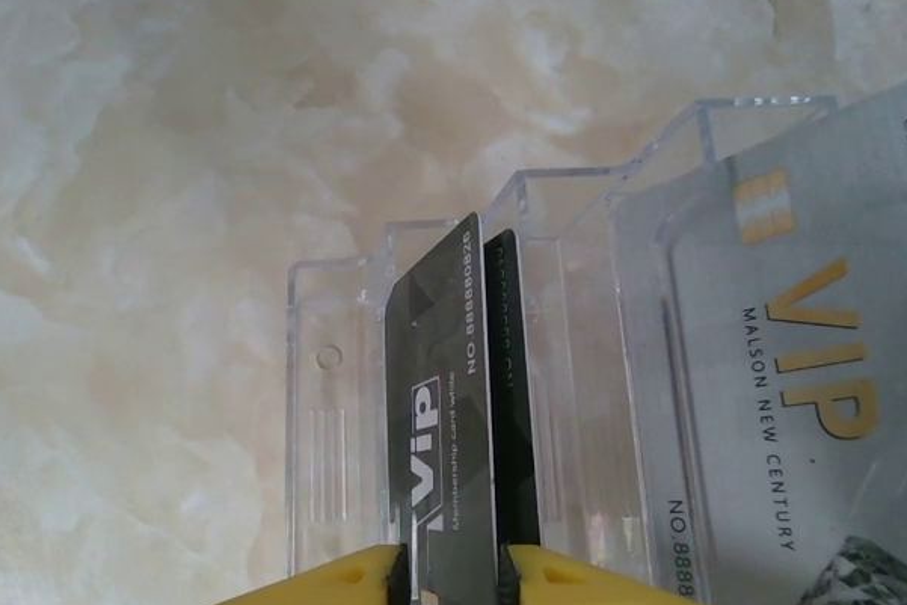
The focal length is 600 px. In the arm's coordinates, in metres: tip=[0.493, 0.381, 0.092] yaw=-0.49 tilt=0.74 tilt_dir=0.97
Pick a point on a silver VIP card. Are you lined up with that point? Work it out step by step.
Silver VIP card: pixel (785, 374)
Where the gripper would land, going straight down: (455, 573)
Offset right in the picture ≈ 0.050 m
Offset up in the picture ≈ 0.030 m
Picture right, in the arm's axes = (cos(yaw), sin(yaw)) = (cos(-0.49), sin(-0.49)) = (0.882, -0.471)
Picture up, in the arm's axes = (-sin(yaw), cos(yaw)) = (0.471, 0.882)
Move = offset right · picture right + offset up · picture up = 0.050 · (0.882, -0.471) + 0.030 · (0.471, 0.882) = (0.058, 0.003) m
New position = tip + move = (0.493, 0.381) + (0.058, 0.003) = (0.551, 0.384) m
Distance to move = √(0.058² + 0.003²) = 0.058 m
Lined up (within 0.02 m)? 0.058 ≥ 0.02, so no
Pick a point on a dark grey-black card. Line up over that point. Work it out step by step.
Dark grey-black card: pixel (439, 420)
Where the gripper would land, going straight down: (455, 573)
Offset right in the picture ≈ -0.002 m
Offset up in the picture ≈ 0.026 m
Picture right, in the arm's axes = (cos(yaw), sin(yaw)) = (cos(-0.49), sin(-0.49)) = (0.882, -0.471)
Picture up, in the arm's axes = (-sin(yaw), cos(yaw)) = (0.471, 0.882)
Move = offset right · picture right + offset up · picture up = -0.002 · (0.882, -0.471) + 0.026 · (0.471, 0.882) = (0.010, 0.024) m
New position = tip + move = (0.493, 0.381) + (0.010, 0.024) = (0.503, 0.405) m
Distance to move = √(0.010² + 0.024²) = 0.026 m
Lined up before the move (within 0.02 m)? 0.026 ≥ 0.02, so no
